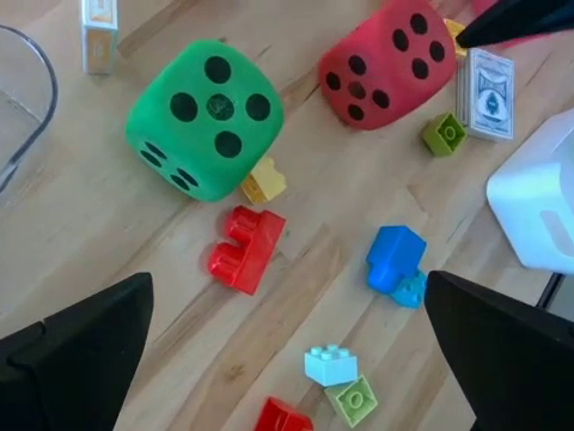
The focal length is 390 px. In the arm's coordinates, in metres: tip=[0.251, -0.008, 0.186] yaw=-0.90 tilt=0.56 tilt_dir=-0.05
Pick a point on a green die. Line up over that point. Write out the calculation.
Green die: at (205, 121)
Going straight down, the gripper lands at: (171, 260)
Error right in the picture ≈ 0.005 m
Error up in the picture ≈ 0.085 m
Picture right, in the arm's axes = (cos(yaw), sin(yaw)) = (cos(-0.90), sin(-0.90)) = (0.622, -0.783)
Picture up, in the arm's axes = (-sin(yaw), cos(yaw)) = (0.783, 0.622)
Move = error right · picture right + error up · picture up = 0.005 · (0.622, -0.783) + 0.085 · (0.783, 0.622) = (0.070, 0.049) m
New position = tip + move = (0.251, -0.008) + (0.070, 0.049) = (0.321, 0.041) m
Length of the move = √(0.070² + 0.049²) = 0.085 m
Lined up already (within 0.02 m)? 0.085 ≥ 0.02, so no
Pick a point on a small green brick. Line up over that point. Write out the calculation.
Small green brick: at (352, 396)
Going straight down, the gripper lands at: (171, 260)
Error right in the picture ≈ 0.152 m
Error up in the picture ≈ -0.118 m
Picture right, in the arm's axes = (cos(yaw), sin(yaw)) = (cos(-0.90), sin(-0.90)) = (0.622, -0.783)
Picture up, in the arm's axes = (-sin(yaw), cos(yaw)) = (0.783, 0.622)
Move = error right · picture right + error up · picture up = 0.152 · (0.622, -0.783) + (-0.118) · (0.783, 0.622) = (0.002, -0.192) m
New position = tip + move = (0.251, -0.008) + (0.002, -0.192) = (0.253, -0.200) m
Length of the move = √(0.002² + (-0.192)²) = 0.192 m
Lined up already (within 0.02 m)? 0.192 ≥ 0.02, so no
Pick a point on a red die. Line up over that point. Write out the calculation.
Red die: at (386, 70)
Going straight down, the gripper lands at: (171, 260)
Error right in the picture ≈ 0.147 m
Error up in the picture ≈ 0.144 m
Picture right, in the arm's axes = (cos(yaw), sin(yaw)) = (cos(-0.90), sin(-0.90)) = (0.622, -0.783)
Picture up, in the arm's axes = (-sin(yaw), cos(yaw)) = (0.783, 0.622)
Move = error right · picture right + error up · picture up = 0.147 · (0.622, -0.783) + 0.144 · (0.783, 0.622) = (0.204, -0.026) m
New position = tip + move = (0.251, -0.008) + (0.204, -0.026) = (0.455, -0.034) m
Length of the move = √(0.204² + (-0.026)²) = 0.206 m
Lined up already (within 0.02 m)? 0.206 ≥ 0.02, so no
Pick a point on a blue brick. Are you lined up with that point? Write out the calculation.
Blue brick: at (330, 363)
Going straight down, the gripper lands at: (171, 260)
Error right in the picture ≈ 0.121 m
Error up in the picture ≈ -0.082 m
Picture right, in the arm's axes = (cos(yaw), sin(yaw)) = (cos(-0.90), sin(-0.90)) = (0.622, -0.783)
Picture up, in the arm's axes = (-sin(yaw), cos(yaw)) = (0.783, 0.622)
Move = error right · picture right + error up · picture up = 0.121 · (0.622, -0.783) + (-0.082) · (0.783, 0.622) = (0.011, -0.146) m
New position = tip + move = (0.251, -0.008) + (0.011, -0.146) = (0.262, -0.154) m
Length of the move = √(0.011² + (-0.146)²) = 0.146 m
Lined up (within 0.02 m)? 0.146 ≥ 0.02, so no
